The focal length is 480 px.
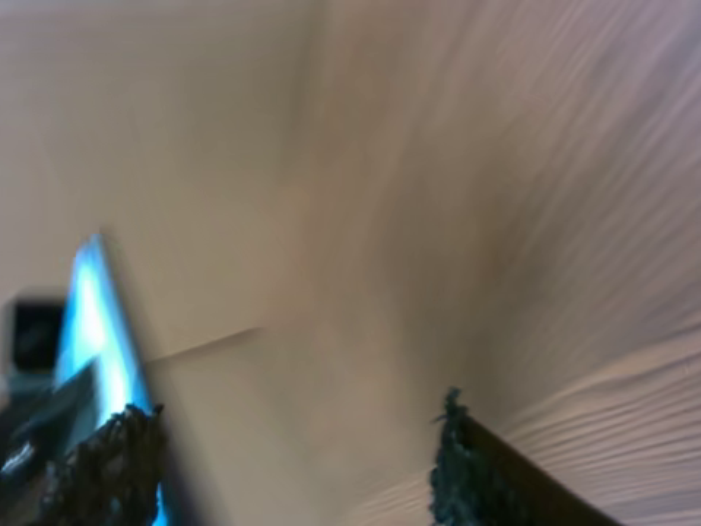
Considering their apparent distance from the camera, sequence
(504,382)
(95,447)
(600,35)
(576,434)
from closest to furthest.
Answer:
(95,447), (600,35), (576,434), (504,382)

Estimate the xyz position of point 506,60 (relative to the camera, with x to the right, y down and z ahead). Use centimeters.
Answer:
(9.5, -12.5, 30.1)

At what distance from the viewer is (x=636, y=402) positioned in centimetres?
29.8

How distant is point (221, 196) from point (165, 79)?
0.600ft

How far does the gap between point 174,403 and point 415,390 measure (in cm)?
57.4

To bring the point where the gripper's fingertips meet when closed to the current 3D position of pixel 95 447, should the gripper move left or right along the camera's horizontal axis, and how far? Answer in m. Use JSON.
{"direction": "left", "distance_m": 0.030}

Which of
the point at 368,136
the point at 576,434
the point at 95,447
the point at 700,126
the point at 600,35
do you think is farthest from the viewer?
the point at 368,136

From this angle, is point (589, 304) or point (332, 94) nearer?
point (589, 304)

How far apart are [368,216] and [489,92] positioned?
205mm

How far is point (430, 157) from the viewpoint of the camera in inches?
15.31

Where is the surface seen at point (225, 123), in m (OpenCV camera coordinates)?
(-0.132, -0.147, 0.488)

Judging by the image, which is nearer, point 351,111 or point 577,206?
point 577,206

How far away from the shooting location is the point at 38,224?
1.549 ft

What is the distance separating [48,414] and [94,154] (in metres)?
0.337

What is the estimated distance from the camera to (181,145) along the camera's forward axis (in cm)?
48.4

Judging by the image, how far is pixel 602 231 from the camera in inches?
11.14

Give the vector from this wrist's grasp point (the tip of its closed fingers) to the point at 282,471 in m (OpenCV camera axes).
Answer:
(-0.121, 0.362, 0.800)

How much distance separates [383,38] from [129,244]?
383 millimetres

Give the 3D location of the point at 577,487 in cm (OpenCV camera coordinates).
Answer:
(16.5, 16.4, 36.1)

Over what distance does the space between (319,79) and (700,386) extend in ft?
1.349

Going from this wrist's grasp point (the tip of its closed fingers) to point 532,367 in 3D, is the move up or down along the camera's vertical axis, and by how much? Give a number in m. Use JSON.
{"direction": "down", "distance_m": 0.043}

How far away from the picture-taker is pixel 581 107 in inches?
10.63

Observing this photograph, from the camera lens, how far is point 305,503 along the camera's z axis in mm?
873

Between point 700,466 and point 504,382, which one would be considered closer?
point 700,466

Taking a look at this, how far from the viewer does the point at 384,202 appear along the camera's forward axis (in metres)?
0.466

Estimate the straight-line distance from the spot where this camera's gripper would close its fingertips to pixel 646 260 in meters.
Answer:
0.243

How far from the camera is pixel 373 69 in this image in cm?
41.6
